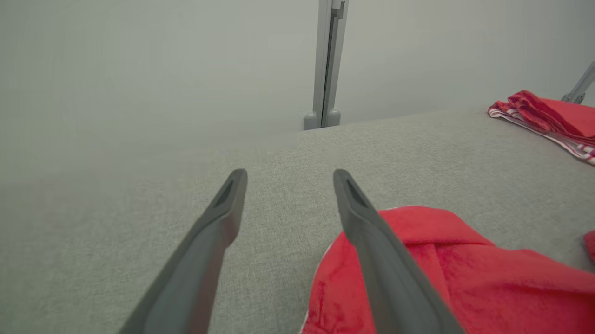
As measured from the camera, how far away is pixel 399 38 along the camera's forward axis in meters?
0.58

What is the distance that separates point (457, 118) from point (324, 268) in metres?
0.39

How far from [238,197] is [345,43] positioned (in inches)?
22.54

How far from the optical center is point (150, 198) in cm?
24.3

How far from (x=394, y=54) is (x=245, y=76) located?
39.9 centimetres

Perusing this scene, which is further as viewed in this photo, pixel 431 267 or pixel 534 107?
pixel 534 107

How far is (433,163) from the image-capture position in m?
0.27

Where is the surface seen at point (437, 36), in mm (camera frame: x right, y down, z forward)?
(380, -334, 604)

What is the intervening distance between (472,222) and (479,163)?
0.10 meters

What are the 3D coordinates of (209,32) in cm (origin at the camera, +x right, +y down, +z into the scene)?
(-17.9, -26.5, 46.7)

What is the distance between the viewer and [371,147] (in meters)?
0.31

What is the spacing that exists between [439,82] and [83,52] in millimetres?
908

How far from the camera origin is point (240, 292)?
164 millimetres

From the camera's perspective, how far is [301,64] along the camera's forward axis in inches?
22.00

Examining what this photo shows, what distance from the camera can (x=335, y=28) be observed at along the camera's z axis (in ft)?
1.74

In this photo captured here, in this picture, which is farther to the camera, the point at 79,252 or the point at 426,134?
the point at 426,134

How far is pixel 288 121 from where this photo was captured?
0.65 meters

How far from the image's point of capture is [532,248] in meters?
0.18

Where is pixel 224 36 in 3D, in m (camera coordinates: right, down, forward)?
(-0.152, -0.263, 0.479)

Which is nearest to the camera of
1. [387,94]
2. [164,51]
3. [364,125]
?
[364,125]

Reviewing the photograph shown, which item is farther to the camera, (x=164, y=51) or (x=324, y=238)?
(x=164, y=51)

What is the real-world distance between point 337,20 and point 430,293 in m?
0.59

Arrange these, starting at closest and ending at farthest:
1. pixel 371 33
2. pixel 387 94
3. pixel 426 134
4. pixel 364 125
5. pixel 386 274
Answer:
1. pixel 386 274
2. pixel 426 134
3. pixel 364 125
4. pixel 371 33
5. pixel 387 94
